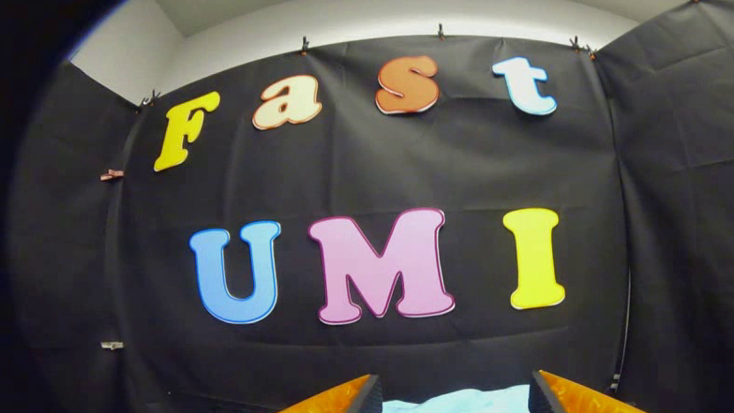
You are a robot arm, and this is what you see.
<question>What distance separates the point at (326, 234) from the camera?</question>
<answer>80.5 cm</answer>
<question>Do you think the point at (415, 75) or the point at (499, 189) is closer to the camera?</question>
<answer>The point at (499, 189)</answer>
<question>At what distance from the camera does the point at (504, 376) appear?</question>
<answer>62.1 cm</answer>
